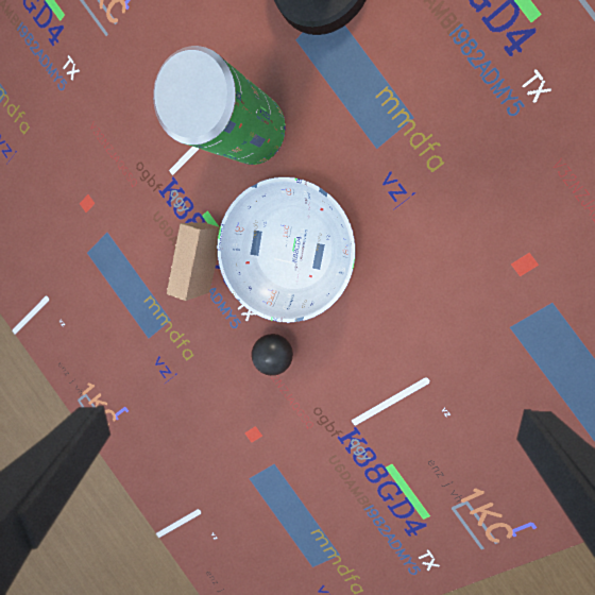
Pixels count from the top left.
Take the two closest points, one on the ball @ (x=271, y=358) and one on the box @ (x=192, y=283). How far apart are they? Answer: 77 millimeters
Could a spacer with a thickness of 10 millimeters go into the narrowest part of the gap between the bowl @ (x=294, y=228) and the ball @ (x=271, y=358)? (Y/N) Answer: Y
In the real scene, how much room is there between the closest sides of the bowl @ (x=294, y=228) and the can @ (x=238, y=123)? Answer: 23 millimeters
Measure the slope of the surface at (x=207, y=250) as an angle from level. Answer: 90°
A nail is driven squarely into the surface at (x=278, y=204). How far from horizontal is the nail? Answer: 55°
